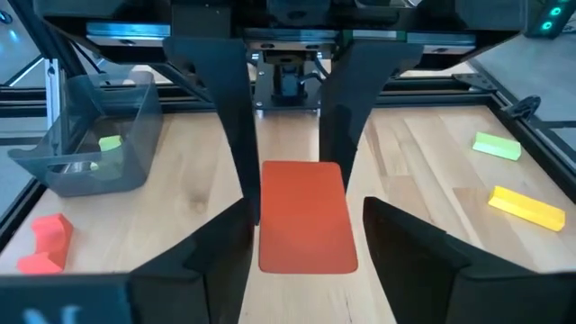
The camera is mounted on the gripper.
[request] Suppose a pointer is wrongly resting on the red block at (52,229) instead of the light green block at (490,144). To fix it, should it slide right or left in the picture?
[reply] right
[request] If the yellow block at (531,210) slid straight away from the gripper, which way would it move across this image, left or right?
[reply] right
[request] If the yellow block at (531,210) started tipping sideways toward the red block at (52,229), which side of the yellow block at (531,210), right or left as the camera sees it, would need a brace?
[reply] left
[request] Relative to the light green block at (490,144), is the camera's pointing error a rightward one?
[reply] no
